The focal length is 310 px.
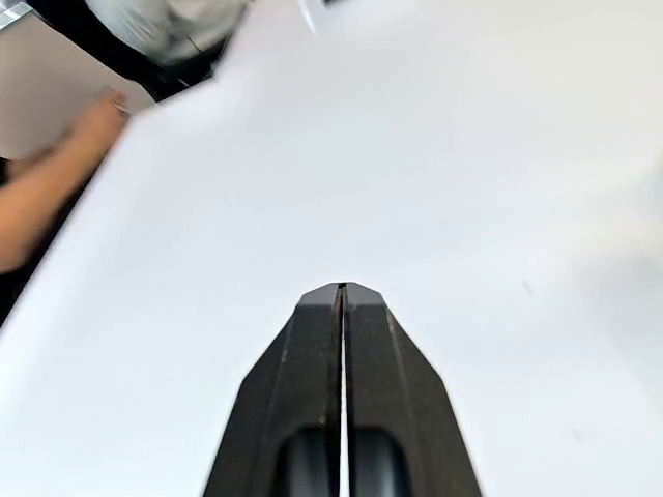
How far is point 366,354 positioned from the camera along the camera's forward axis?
0.206 ft

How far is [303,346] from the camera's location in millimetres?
65

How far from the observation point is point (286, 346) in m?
0.066

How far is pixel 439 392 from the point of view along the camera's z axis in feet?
0.194

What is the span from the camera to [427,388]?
59 millimetres

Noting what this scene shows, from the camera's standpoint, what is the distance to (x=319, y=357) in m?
0.062
